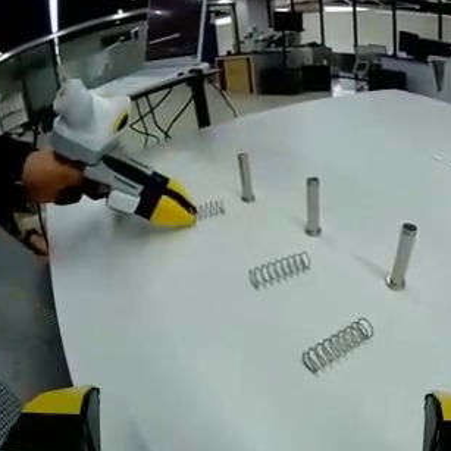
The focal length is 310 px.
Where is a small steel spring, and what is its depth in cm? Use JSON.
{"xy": [294, 265], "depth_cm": 27.5}
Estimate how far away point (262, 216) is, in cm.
34.1
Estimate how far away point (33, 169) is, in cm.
25.7
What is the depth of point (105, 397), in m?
0.187
